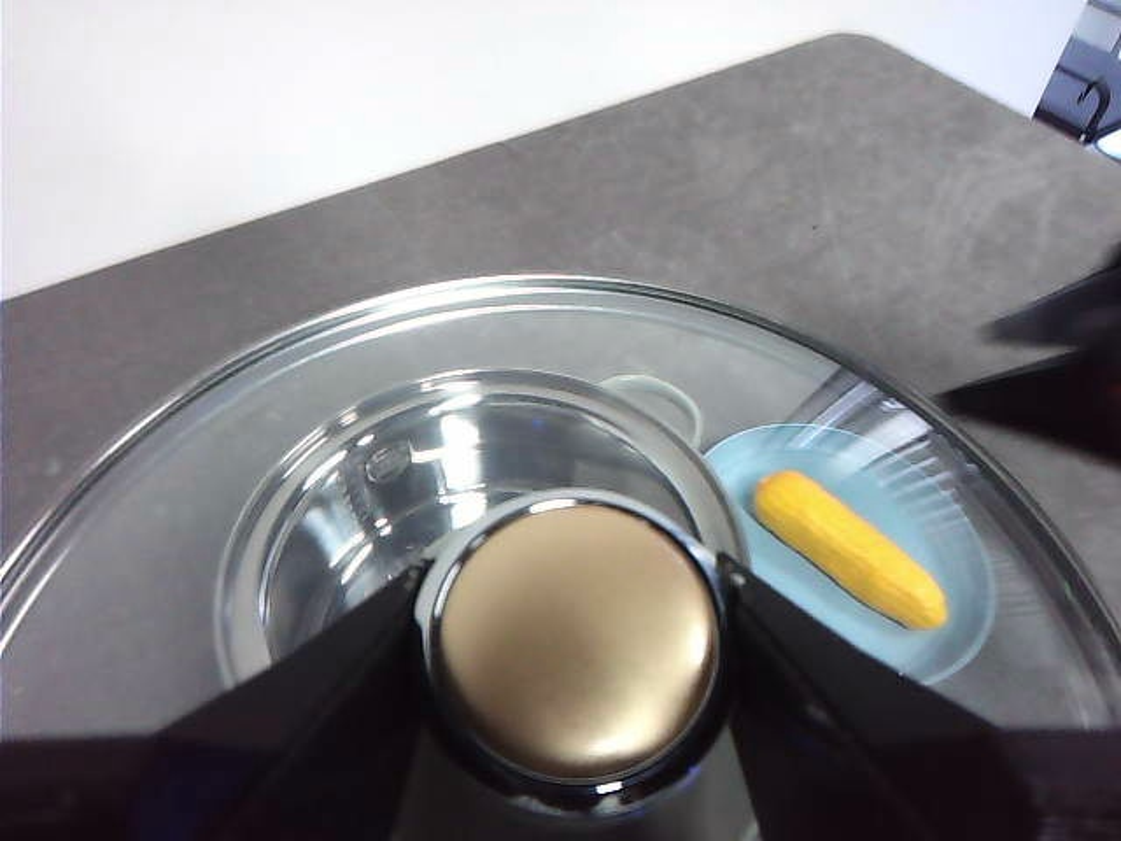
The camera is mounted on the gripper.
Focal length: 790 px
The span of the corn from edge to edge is 4 centimeters.
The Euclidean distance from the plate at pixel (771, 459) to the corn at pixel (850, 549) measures 10 centimeters.
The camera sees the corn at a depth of 50 centimeters.
